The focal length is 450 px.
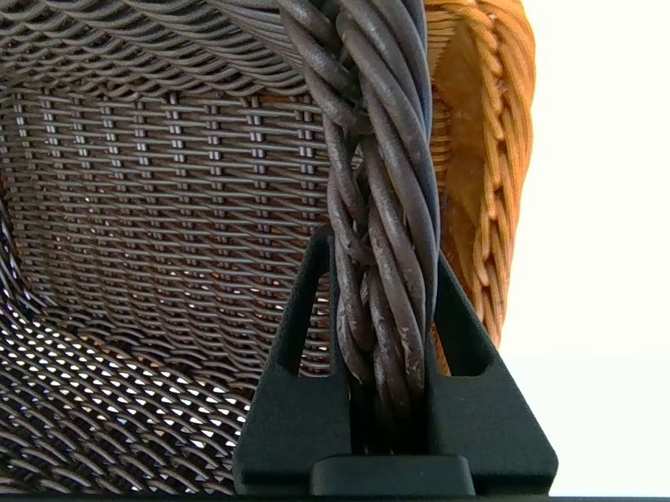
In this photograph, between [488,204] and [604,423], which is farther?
[604,423]

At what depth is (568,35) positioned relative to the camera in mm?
239

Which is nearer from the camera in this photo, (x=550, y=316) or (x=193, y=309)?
(x=193, y=309)

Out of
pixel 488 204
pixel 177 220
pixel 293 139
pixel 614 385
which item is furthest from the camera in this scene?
pixel 614 385

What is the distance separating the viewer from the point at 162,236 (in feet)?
0.794

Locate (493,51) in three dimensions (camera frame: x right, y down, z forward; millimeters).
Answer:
(51, -64, 145)

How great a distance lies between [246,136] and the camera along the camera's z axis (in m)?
0.210

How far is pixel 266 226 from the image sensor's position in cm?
22.0

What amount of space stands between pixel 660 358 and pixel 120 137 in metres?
0.329

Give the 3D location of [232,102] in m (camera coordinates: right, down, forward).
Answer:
(-0.047, -0.069, 0.207)

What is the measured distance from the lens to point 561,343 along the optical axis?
28.9 cm

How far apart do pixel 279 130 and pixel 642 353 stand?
248 mm

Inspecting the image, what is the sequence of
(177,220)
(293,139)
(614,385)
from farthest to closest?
1. (614,385)
2. (177,220)
3. (293,139)

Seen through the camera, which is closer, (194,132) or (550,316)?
(194,132)

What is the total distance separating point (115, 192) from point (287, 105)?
0.371 feet

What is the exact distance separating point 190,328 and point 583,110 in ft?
0.812

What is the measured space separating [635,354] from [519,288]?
7.5 cm

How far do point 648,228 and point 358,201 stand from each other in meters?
0.233

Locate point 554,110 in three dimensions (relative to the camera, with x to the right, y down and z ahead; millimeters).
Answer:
(122, -78, 252)

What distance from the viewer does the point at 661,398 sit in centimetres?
27.4

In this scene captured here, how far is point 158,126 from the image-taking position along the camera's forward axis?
0.730ft

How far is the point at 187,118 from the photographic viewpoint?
21.7 cm

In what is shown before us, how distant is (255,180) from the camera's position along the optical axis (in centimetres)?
21.5
